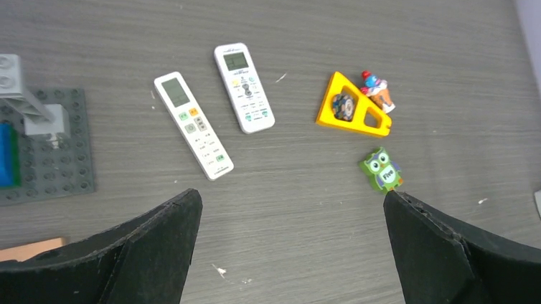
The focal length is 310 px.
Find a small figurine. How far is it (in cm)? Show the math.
Location: (374, 90)
Edge pixels: (361, 75), (394, 105)
Size in the image = sqrt((394 - 361)^2 + (105 - 75)^2) = 45 px
Real size: about 7.7 cm
Distance from the camera = focal length * real size / size in the image = 310 * 7.7 / 45 = 53.0 cm
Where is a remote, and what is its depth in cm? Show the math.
Location: (212, 157)
Edge pixels: (164, 75), (222, 174)
Size in the image = sqrt((222 - 164)^2 + (174 - 75)^2) = 115 px
Real size: about 15.1 cm
Distance from the camera = focal length * real size / size in the image = 310 * 15.1 / 115 = 40.7 cm
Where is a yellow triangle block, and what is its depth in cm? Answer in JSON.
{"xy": [339, 85], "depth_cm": 50.5}
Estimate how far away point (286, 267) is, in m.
0.424
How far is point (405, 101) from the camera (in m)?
0.575
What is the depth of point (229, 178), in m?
0.421
